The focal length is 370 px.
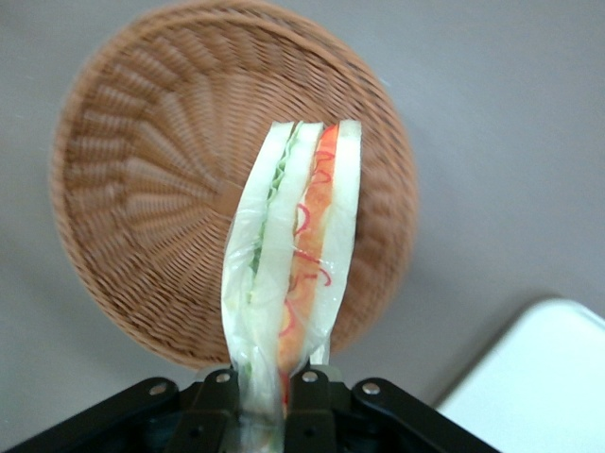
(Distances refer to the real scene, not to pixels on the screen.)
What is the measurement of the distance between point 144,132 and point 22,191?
156mm

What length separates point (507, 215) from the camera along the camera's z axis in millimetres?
305

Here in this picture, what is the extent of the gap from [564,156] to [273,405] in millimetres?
296

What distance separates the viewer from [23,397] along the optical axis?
0.421m

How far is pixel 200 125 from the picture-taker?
0.316 metres

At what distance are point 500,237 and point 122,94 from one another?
1.100 feet

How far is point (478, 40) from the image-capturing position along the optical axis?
0.282m

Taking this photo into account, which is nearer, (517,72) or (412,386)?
(517,72)

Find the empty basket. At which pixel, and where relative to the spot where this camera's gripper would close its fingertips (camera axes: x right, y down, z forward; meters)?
(142,208), offset (-0.139, -0.074, 0.175)

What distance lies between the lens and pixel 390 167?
25.7 cm

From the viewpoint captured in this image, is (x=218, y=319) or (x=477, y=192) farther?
(x=218, y=319)

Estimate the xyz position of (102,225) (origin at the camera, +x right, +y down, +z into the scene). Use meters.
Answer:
(-0.182, -0.006, 0.327)

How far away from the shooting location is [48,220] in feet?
1.209

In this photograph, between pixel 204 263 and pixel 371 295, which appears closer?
pixel 371 295

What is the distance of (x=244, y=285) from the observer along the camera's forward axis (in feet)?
0.482

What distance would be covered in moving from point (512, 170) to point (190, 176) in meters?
0.273

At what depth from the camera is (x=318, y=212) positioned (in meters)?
0.160

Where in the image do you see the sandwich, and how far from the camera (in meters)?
[293, 244], 0.154 meters

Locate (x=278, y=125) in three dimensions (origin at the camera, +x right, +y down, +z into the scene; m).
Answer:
(-0.014, -0.054, 0.187)
